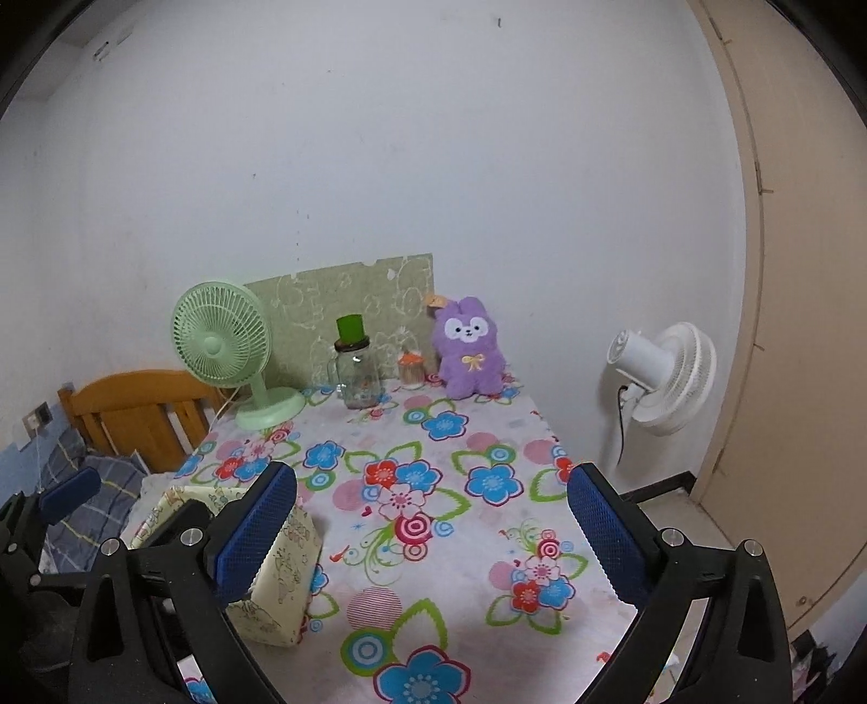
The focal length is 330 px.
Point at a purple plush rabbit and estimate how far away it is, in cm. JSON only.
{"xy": [470, 347], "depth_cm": 67.0}
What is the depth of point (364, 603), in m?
0.285
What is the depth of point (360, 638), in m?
0.244
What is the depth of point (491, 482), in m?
0.447
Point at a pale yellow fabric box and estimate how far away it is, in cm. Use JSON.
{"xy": [282, 574], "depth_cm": 24.6}
